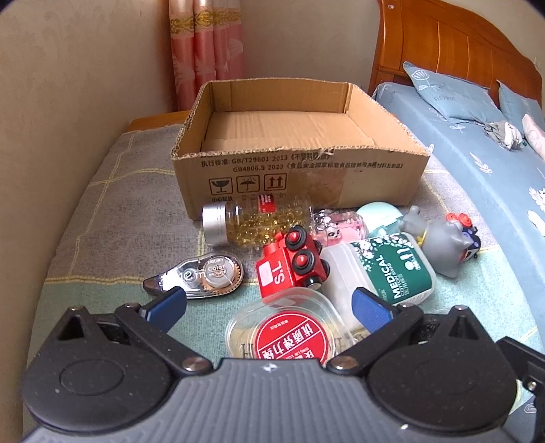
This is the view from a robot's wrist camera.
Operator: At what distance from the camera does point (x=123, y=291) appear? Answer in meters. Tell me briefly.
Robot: Point (x=123, y=291) lies at roughly 0.197 m from the camera.
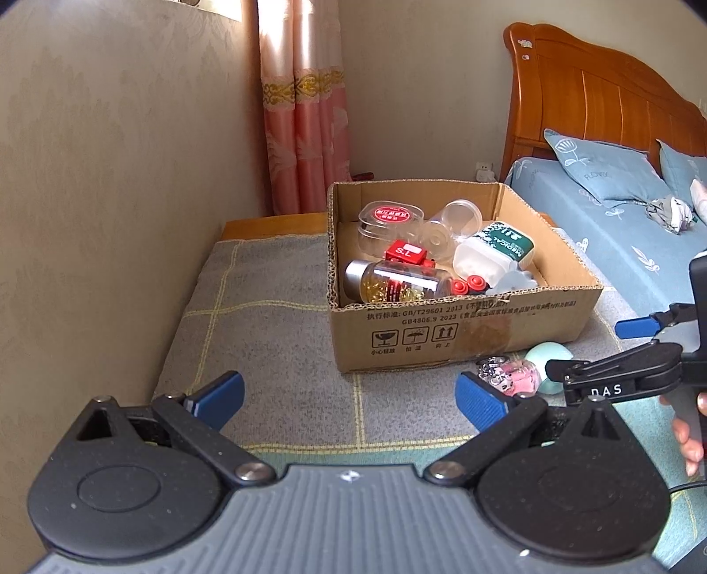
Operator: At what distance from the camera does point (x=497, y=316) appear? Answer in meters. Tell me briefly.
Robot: Point (x=497, y=316) lies at roughly 0.245 m from the camera.
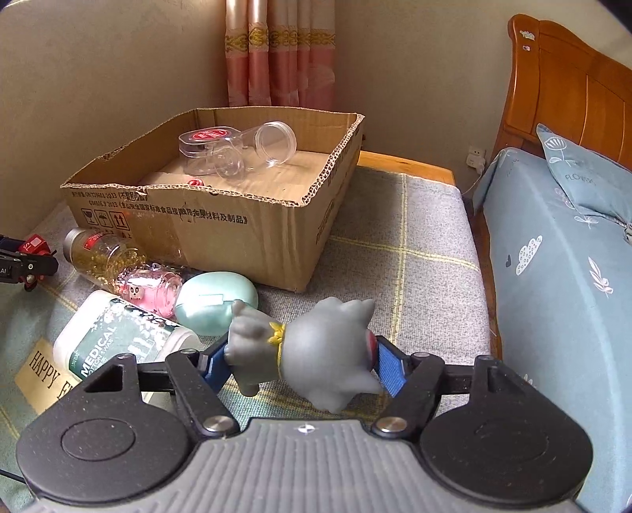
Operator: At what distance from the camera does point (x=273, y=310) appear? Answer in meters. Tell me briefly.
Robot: Point (x=273, y=310) lies at roughly 0.206 m from the camera.
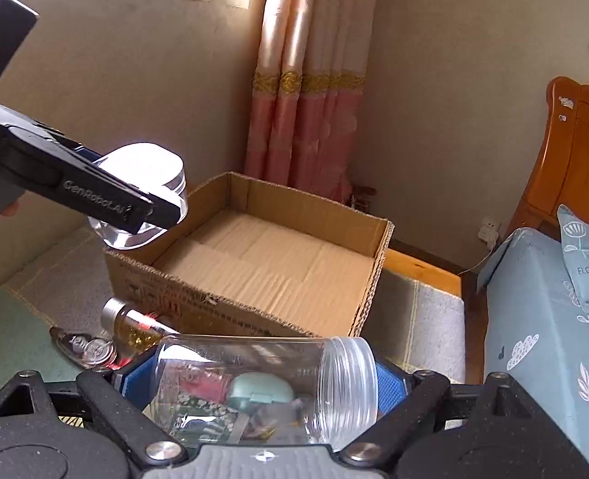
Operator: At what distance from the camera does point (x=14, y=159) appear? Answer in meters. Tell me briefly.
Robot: Point (x=14, y=159) lies at roughly 0.105 m from the camera.
